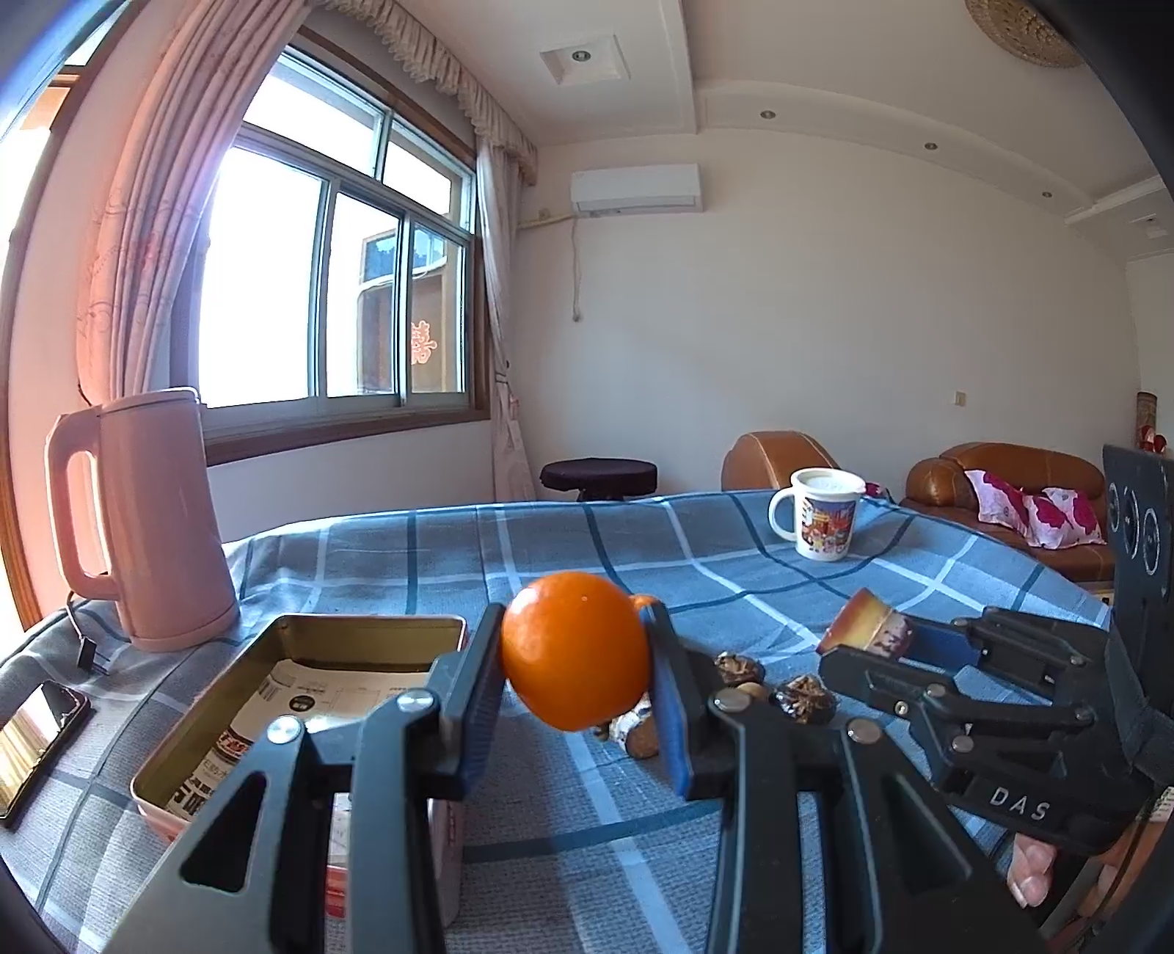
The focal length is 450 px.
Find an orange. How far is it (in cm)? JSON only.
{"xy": [577, 664], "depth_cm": 9.2}
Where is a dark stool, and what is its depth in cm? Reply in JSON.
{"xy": [601, 478], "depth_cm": 217.6}
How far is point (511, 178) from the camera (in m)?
2.219
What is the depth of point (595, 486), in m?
2.197
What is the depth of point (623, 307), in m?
2.483
